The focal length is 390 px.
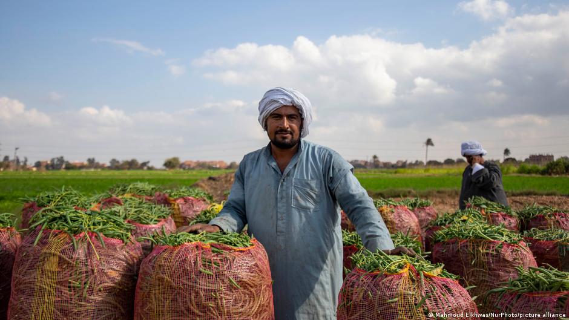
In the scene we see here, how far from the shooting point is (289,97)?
10.5ft

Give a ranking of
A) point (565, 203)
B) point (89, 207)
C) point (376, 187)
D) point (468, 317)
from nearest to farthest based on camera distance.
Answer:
point (468, 317), point (89, 207), point (565, 203), point (376, 187)

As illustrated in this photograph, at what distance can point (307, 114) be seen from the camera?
336 centimetres

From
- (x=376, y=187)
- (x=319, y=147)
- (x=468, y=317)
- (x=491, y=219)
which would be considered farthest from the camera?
(x=376, y=187)

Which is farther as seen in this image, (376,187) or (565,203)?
(376,187)

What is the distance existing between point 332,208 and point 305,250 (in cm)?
40

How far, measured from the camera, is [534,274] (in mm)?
2580

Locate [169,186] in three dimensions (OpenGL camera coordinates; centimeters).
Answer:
(-696, -162, -2383)

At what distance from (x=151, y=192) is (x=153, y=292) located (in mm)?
6064

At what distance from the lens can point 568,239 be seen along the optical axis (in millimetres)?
4547

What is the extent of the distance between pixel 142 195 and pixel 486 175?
630 centimetres

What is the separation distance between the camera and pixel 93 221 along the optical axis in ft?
9.73

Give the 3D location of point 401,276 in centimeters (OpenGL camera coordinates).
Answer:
(68, -68, -229)

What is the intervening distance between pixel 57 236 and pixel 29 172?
281 feet

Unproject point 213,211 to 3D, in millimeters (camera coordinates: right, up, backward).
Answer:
(-1016, -735, -5605)

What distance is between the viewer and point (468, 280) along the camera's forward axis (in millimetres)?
3924

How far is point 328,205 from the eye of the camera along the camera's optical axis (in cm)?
317

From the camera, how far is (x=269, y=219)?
3191mm

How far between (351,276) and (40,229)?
220 cm

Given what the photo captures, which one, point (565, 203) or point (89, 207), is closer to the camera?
point (89, 207)

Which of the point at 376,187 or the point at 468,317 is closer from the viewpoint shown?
the point at 468,317

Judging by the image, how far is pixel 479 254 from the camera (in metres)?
3.86

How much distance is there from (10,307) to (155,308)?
1266mm
